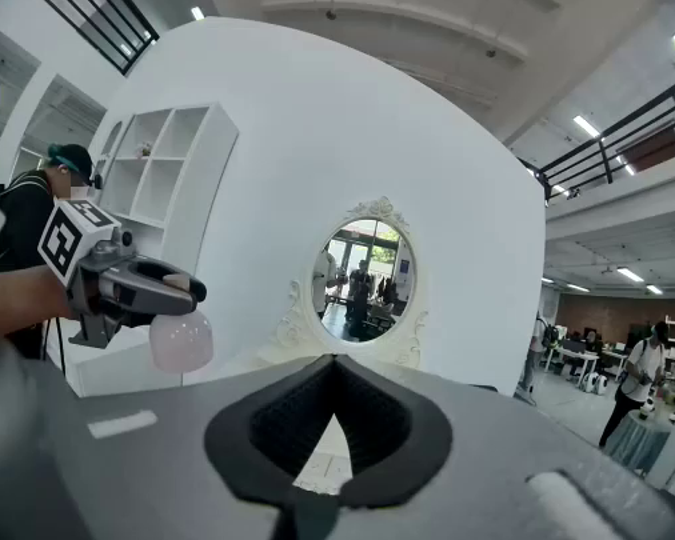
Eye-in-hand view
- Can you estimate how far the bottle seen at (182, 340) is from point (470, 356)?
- My estimate is 1140 mm.
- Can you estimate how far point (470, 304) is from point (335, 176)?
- My estimate is 888 mm.
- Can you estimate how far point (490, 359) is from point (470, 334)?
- My estimate is 223 mm.
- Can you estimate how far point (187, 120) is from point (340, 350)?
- My estimate is 1401 mm.
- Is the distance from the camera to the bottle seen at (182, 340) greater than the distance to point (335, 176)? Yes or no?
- No.
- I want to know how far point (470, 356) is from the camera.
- The depth is 870 mm.
